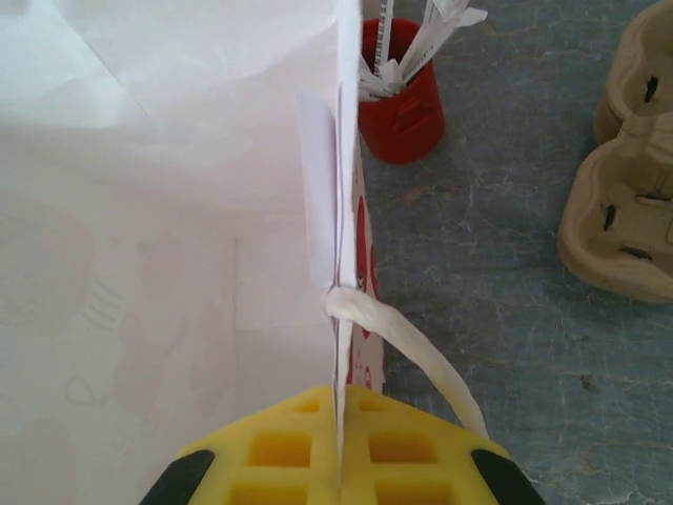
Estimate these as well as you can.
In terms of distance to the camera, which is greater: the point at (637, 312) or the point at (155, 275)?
the point at (637, 312)

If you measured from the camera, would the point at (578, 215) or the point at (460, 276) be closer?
the point at (578, 215)

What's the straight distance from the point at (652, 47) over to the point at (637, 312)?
21.0 centimetres

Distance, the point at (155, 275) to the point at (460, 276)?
27.5 centimetres

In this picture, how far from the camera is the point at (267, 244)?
33.8 centimetres

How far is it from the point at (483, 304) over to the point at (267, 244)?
20.8 centimetres

